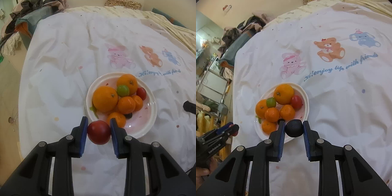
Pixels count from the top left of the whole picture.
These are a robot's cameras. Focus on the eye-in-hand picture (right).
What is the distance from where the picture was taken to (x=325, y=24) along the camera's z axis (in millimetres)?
350

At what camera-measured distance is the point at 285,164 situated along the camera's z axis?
0.202m

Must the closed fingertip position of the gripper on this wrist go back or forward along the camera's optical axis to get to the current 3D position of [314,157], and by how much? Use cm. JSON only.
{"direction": "back", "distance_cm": 6.6}

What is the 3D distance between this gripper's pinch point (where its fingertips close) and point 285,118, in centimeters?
12.4

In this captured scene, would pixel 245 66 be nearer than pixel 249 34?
Yes

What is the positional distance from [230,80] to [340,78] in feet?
9.184

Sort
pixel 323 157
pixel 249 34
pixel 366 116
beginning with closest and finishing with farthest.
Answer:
1. pixel 323 157
2. pixel 366 116
3. pixel 249 34

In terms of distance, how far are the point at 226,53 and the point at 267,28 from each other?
45.1 centimetres

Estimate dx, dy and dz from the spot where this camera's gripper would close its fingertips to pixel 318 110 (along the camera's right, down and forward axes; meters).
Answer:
(0.060, -0.008, 0.097)

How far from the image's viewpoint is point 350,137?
165 mm

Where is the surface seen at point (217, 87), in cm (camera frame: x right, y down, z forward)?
(-207.3, -30.9, 187.5)

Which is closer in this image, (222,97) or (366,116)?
(366,116)

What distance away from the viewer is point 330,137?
18.4cm

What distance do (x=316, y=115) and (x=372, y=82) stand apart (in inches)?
6.63

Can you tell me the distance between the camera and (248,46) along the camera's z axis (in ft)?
1.731

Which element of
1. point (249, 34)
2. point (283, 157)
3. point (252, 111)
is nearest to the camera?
point (283, 157)

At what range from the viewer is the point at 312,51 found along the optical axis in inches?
12.22

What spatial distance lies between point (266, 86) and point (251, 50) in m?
0.362

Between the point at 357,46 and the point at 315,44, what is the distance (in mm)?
163

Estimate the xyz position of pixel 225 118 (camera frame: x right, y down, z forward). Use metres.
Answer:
(-1.112, 0.329, 1.172)

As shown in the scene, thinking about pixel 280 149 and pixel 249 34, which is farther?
pixel 249 34

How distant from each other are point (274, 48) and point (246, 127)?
0.416 metres

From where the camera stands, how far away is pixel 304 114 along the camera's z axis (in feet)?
0.767

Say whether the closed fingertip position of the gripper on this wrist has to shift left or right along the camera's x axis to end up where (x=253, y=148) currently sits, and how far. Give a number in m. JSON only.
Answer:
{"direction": "left", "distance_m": 0.037}

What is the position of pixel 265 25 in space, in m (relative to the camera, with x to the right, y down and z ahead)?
(-0.301, -0.771, 0.735)

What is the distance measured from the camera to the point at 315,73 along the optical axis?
0.860 feet

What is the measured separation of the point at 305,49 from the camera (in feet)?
1.110
